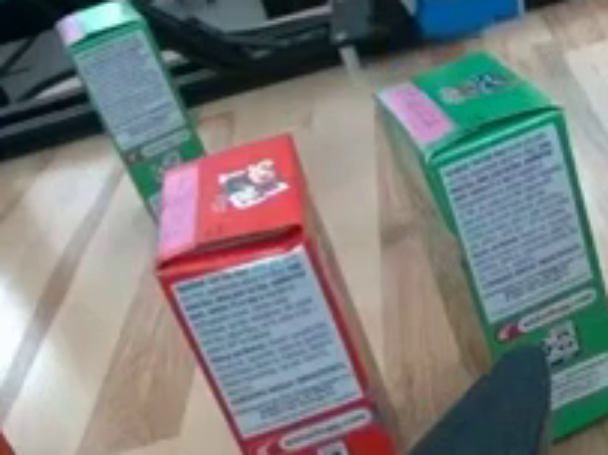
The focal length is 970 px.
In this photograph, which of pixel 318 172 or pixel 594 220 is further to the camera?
pixel 318 172

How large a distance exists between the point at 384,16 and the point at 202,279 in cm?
52.7

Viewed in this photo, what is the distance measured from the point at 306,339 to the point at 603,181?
0.245 meters

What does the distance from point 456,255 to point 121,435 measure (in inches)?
8.12

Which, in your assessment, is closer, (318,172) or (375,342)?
(375,342)

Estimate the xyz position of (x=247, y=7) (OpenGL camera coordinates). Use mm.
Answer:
(-61, 257, -1166)

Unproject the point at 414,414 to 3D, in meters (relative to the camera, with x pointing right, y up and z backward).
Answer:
(0.044, -0.074, -0.380)

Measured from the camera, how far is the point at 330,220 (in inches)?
21.70

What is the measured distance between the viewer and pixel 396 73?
72.2 cm

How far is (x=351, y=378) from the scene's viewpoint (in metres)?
0.284

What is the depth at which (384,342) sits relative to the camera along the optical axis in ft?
1.409

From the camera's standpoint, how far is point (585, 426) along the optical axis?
328 mm

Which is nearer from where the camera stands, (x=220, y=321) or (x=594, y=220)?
(x=220, y=321)

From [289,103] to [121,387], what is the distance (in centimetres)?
32.3

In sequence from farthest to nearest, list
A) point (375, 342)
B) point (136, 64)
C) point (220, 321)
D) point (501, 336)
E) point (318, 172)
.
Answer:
point (318, 172) > point (136, 64) > point (375, 342) > point (501, 336) > point (220, 321)

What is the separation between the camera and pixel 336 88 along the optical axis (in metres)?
0.744

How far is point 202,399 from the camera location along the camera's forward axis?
1.449ft

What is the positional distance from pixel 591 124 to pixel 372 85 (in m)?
0.233

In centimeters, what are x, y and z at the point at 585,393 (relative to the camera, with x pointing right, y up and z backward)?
(9.7, -5.8, -32.3)

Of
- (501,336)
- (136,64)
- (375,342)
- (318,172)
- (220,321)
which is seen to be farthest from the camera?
(318,172)

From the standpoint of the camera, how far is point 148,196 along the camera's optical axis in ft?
1.895

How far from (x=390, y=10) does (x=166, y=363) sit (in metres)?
0.379

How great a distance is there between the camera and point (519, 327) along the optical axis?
309mm
